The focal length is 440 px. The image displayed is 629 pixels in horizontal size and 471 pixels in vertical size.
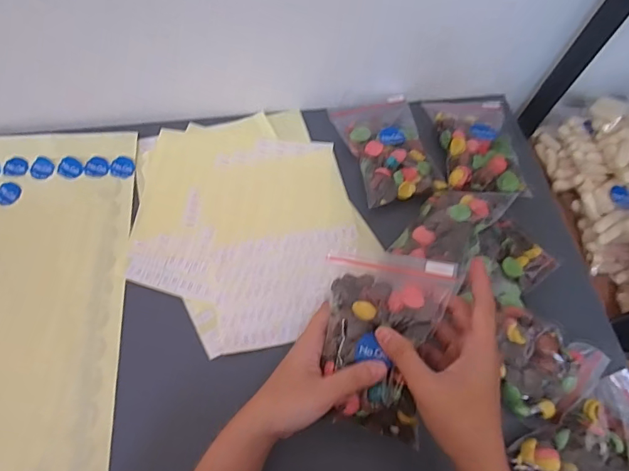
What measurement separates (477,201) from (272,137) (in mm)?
240

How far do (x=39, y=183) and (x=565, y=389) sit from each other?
22.47 inches

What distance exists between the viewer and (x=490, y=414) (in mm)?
298

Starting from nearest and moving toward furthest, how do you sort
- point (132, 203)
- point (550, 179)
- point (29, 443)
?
1. point (29, 443)
2. point (132, 203)
3. point (550, 179)

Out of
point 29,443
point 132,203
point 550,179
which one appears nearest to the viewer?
point 29,443

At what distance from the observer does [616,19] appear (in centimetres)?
44.1

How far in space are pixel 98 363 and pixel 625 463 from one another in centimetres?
45.8

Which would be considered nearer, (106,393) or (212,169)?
(106,393)

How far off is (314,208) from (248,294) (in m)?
0.122

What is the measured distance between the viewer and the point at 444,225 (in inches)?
17.26

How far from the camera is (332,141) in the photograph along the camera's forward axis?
0.529 meters

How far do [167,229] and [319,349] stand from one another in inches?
8.78

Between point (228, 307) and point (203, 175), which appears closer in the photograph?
point (228, 307)

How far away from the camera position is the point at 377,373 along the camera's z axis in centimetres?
31.7

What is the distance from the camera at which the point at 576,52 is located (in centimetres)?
48.2

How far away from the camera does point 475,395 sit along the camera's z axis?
0.977 ft

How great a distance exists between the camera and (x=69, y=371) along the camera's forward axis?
39.1 cm

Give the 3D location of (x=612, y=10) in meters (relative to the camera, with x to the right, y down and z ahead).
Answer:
(0.276, -0.211, 0.437)

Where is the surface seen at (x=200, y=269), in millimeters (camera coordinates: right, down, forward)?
(-119, 36, 447)

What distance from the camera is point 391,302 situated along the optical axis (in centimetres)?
34.6

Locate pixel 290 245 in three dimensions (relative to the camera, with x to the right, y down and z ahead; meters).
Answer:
(-0.026, 0.011, 0.463)

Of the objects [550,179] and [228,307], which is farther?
[550,179]

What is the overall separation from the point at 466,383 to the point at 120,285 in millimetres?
329
